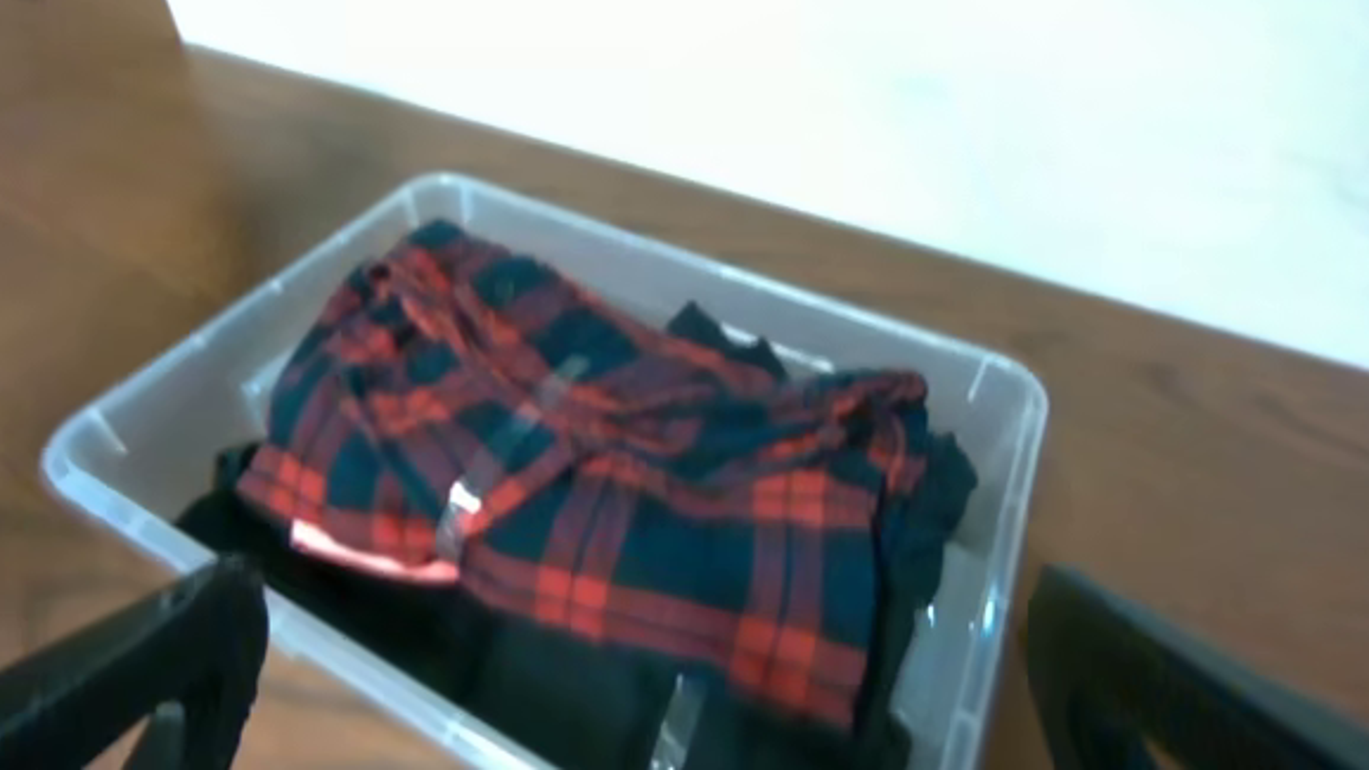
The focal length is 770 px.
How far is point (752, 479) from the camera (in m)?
0.330
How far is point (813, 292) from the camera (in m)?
0.624
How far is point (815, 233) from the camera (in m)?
0.683
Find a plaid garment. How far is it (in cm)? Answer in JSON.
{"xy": [688, 520], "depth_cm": 31.3}
